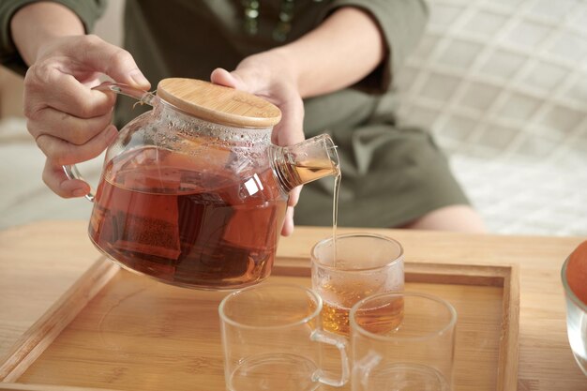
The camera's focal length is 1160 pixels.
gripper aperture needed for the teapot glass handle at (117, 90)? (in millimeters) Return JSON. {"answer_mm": 44}
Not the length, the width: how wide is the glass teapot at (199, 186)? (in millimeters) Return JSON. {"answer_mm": 176}
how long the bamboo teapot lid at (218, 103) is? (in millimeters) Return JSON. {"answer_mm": 85}
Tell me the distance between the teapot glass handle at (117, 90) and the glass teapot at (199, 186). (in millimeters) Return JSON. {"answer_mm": 100}
